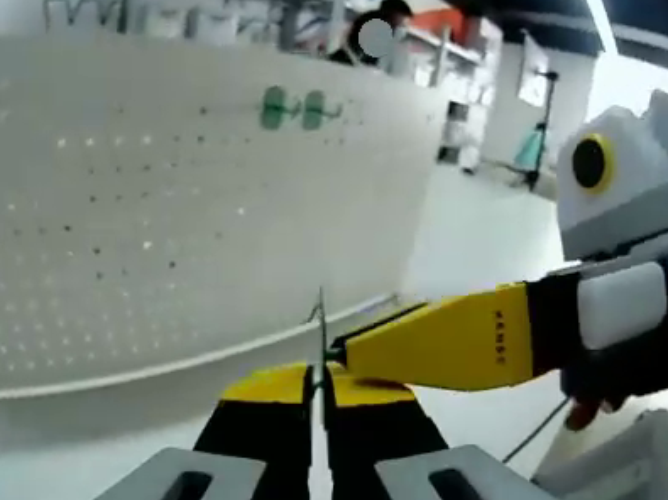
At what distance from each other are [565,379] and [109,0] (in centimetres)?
287.9

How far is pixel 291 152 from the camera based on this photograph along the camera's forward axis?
37.6 cm

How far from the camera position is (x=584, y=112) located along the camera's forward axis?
411.6 cm

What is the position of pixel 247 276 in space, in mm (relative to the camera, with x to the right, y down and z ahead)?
(-100, 32, 414)

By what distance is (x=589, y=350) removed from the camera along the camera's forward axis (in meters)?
0.080

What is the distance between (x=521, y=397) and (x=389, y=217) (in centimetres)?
34.7

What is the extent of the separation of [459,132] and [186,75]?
4580 millimetres

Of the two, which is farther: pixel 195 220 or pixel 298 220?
pixel 298 220

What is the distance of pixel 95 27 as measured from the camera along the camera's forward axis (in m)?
1.735

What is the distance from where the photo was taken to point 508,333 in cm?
8.0

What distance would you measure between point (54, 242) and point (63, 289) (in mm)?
51

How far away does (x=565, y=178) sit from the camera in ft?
0.488

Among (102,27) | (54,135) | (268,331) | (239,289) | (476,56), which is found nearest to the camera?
(54,135)

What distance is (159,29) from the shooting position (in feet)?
5.287

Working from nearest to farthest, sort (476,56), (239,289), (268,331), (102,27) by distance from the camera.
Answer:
(239,289) → (268,331) → (102,27) → (476,56)

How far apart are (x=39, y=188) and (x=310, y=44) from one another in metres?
2.887

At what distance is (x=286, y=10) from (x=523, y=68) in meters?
2.063

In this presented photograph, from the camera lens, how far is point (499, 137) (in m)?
4.696

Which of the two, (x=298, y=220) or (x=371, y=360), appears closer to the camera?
(x=371, y=360)

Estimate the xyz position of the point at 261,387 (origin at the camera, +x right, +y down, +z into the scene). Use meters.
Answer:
(-0.020, 0.039, 0.095)

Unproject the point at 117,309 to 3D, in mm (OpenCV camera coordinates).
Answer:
(-219, 70, 320)

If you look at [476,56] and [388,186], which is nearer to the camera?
[388,186]

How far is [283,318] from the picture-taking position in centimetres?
49.0
